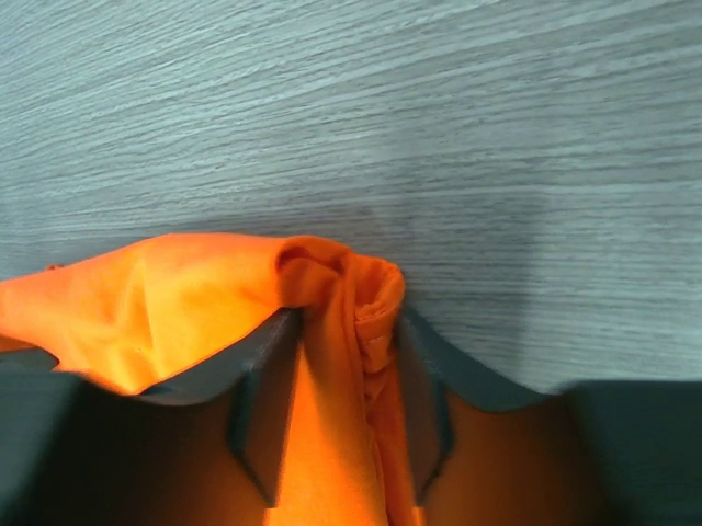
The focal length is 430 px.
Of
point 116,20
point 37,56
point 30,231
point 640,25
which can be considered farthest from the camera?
point 30,231

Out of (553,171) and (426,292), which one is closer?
(553,171)

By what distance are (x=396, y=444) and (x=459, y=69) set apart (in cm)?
12.3

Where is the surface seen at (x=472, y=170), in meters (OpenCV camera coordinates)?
(0.037, -0.028, 0.133)

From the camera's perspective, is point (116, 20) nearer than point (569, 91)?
No

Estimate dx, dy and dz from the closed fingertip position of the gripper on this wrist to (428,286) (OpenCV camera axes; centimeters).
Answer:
(2.8, -1.0, -0.5)

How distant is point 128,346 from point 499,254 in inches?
6.54

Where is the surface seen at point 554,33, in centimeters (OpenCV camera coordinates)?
(5.6, -6.3, 11.7)

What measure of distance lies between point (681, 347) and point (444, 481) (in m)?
0.09

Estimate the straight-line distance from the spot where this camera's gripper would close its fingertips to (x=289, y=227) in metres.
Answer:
0.04

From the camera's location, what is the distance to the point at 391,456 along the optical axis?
0.14 metres

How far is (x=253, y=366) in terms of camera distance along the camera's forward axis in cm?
8.6

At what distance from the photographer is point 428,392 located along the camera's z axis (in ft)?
0.26

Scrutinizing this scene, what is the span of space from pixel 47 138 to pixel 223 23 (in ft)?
0.45

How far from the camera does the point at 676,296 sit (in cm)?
11.3

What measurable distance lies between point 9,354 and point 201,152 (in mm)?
143

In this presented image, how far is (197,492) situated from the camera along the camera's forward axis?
6.1cm

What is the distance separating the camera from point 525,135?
124 millimetres

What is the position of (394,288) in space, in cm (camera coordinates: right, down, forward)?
(1.4, 0.9, 14.1)

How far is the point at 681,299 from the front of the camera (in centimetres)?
11.2

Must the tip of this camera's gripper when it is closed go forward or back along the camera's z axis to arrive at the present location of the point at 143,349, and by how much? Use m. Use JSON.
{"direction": "forward", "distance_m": 0.043}

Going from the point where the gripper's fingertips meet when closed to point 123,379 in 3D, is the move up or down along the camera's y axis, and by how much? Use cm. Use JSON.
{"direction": "down", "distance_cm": 3.7}

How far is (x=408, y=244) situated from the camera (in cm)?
14.6

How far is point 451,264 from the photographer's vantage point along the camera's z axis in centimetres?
14.0

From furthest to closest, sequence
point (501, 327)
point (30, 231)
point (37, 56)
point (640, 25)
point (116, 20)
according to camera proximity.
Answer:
1. point (30, 231)
2. point (37, 56)
3. point (116, 20)
4. point (501, 327)
5. point (640, 25)

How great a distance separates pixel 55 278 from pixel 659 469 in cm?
25.3

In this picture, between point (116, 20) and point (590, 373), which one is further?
point (116, 20)
